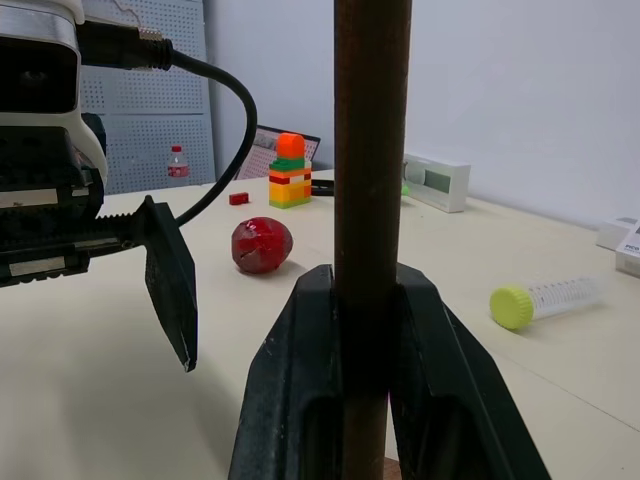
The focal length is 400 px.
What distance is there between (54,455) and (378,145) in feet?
0.750

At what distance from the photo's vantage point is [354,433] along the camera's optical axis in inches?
3.33

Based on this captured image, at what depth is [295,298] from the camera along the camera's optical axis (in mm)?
76

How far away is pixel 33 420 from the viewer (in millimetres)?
214

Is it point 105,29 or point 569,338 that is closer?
point 105,29

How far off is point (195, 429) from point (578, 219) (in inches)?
24.76

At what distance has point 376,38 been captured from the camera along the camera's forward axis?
63 millimetres

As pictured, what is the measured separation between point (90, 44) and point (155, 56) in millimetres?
23

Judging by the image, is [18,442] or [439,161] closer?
[18,442]

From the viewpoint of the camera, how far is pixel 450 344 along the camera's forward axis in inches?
2.56

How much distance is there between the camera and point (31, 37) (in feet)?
0.387

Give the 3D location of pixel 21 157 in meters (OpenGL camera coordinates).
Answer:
(-0.107, 0.031, -0.139)

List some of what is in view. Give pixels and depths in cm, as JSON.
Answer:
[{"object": "rod", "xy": [372, 150], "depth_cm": 6.8}]

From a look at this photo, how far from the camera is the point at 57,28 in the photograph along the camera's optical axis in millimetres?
123

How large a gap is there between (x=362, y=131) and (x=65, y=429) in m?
0.236

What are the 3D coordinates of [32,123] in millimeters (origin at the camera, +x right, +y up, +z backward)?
(-101, 42, -136)

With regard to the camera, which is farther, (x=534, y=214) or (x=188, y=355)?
(x=534, y=214)

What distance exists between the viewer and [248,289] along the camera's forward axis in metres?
0.370
